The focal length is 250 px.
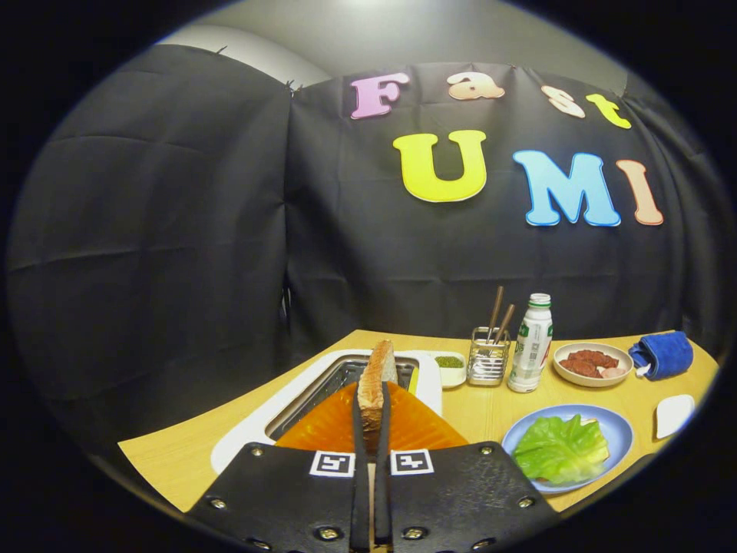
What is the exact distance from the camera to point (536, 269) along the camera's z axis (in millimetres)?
648

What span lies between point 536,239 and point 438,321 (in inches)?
17.20

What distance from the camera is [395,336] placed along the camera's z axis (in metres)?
0.751

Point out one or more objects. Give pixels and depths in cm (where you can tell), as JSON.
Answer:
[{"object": "small white dish", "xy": [674, 415]}, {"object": "blue plate", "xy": [608, 430]}, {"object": "folded blue cloth", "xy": [662, 354]}, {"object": "leafy greens", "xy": [562, 450]}, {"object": "white bottle", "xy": [530, 342], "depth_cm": 34.6}, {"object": "white toaster", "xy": [317, 387], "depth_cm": 19.5}]

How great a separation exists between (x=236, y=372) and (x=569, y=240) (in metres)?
1.209

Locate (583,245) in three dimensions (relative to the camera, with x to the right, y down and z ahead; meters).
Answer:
(0.675, -0.122, 0.569)

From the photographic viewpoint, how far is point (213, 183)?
65.6 cm

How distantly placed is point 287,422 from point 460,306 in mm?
700

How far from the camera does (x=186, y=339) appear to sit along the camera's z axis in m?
0.586

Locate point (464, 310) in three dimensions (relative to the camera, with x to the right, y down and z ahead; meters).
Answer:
(0.300, 0.121, 0.745)

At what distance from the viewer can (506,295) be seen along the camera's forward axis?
69.1cm

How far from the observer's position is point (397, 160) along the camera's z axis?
0.801m

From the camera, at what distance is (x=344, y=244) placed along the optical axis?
0.868m

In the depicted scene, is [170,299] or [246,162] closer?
[170,299]

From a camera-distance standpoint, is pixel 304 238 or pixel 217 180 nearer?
pixel 217 180

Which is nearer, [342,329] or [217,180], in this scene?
[217,180]

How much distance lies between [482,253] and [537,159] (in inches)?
17.31

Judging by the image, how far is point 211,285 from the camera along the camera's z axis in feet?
2.221
